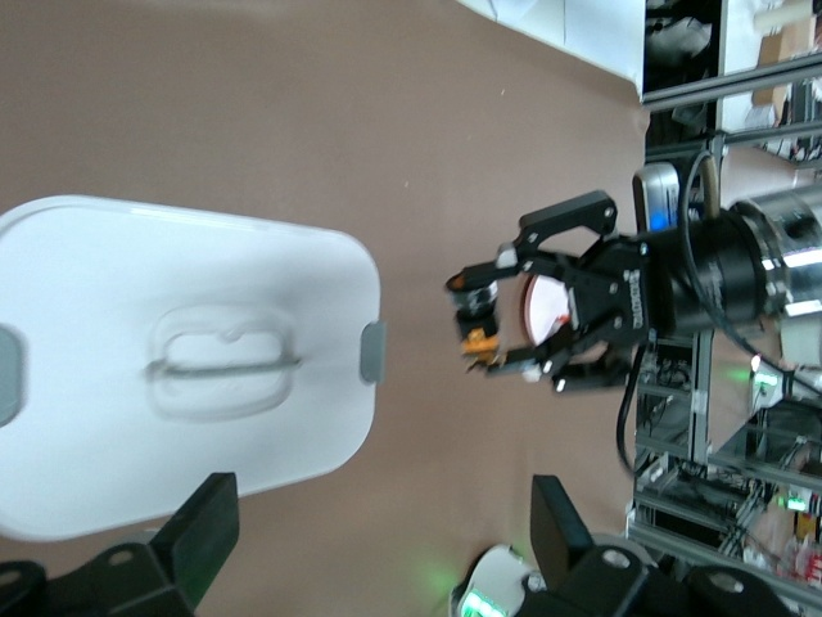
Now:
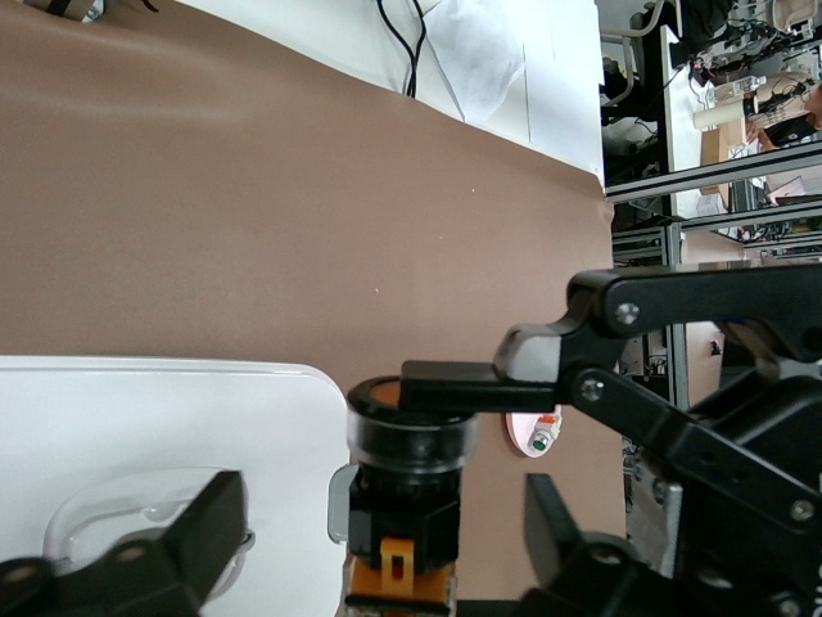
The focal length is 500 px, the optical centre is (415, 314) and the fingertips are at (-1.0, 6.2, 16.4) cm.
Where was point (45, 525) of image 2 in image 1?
[147, 332]
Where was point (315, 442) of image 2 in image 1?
[349, 297]
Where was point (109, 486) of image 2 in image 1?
[193, 310]
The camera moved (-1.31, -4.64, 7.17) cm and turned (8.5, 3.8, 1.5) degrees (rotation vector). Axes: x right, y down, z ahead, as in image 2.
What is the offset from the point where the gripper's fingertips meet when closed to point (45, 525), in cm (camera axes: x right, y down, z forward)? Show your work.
Match in image 1: (147, 332)
Lens distortion: small
With the camera's turn undone = (147, 332) rotated by (-8.5, -3.8, -1.5) degrees = (99, 417)
Disparity in y = 417 - 525 = -108 px
Pixels from centre = 417 - 314 = 103 px
Depth = (focal length × move down - pixels from centre × move ahead) / disparity = (500 × (-4.64) - 103 × 7.17) / (-108) = (-2320 - 738.51) / (-108) = -3058.51 / (-108) = 28.3 cm
Right of the camera ≈ -21.2 cm
Down from the camera ≈ 12.1 cm
Offset = (right, down, depth) - fingertips = (-21.2, 12.1, 28.3) - (-1.0, 6.2, 16.4) = (-20.2, 5.9, 11.9) cm
Is that point where the fingertips would close? no
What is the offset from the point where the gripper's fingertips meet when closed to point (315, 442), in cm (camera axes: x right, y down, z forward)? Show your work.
Match in image 1: (349, 297)
Lens distortion: small
With the camera's turn undone = (349, 297) rotated by (-8.5, -3.8, -1.5) degrees = (315, 374)
Disparity in y = 374 - 442 = -68 px
Pixels from centre = 374 - 314 = 60 px
Depth = (focal length × move down - pixels from centre × move ahead) / disparity = (500 × (-4.64) - 60 × 7.17) / (-68) = (-2320 - 430.2) / (-68) = -2750.2 / (-68) = 40.4 cm
Right of the camera ≈ -8.1 cm
Down from the camera ≈ 10.5 cm
Offset = (right, down, depth) - fingertips = (-8.1, 10.5, 40.4) - (-1.0, 6.2, 16.4) = (-7.1, 4.3, 24.0) cm
Is that point where the fingertips would close? no
